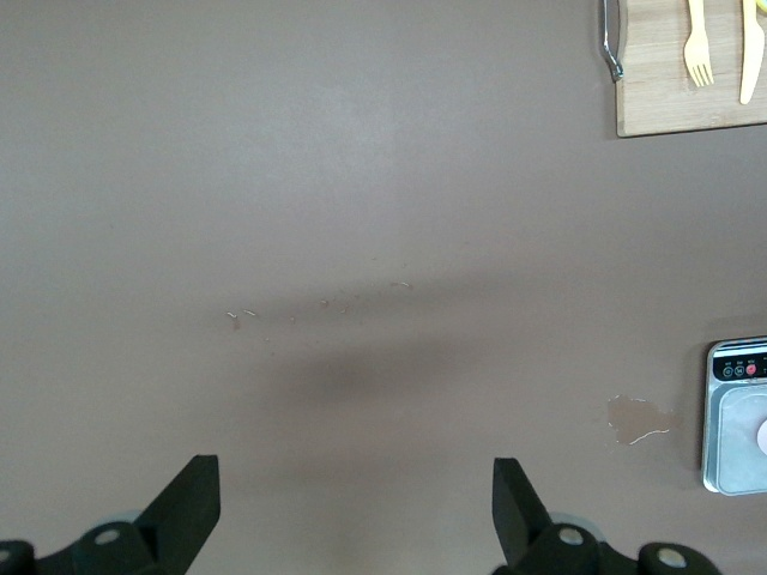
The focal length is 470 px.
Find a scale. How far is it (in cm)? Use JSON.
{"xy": [736, 374], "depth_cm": 56.5}
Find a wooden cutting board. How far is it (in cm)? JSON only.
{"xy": [662, 101], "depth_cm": 51.7}
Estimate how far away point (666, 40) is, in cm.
50.5
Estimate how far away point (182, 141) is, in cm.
49.8
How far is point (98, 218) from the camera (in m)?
0.509
